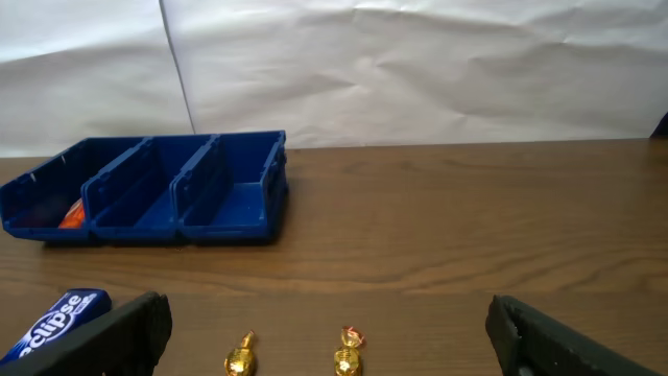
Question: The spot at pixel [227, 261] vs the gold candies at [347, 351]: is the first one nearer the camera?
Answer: no

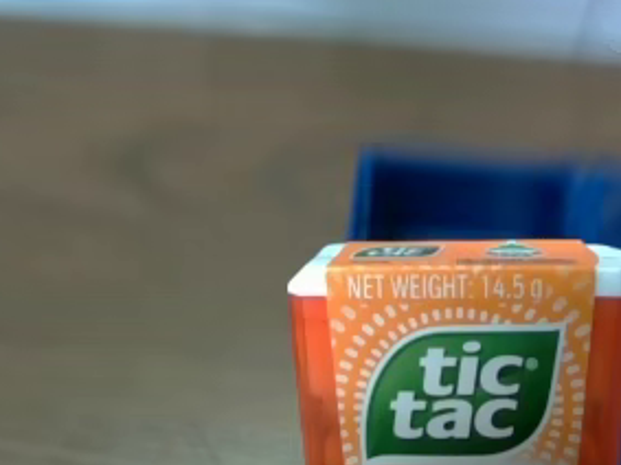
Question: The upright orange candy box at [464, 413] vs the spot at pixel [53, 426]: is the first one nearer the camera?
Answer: yes

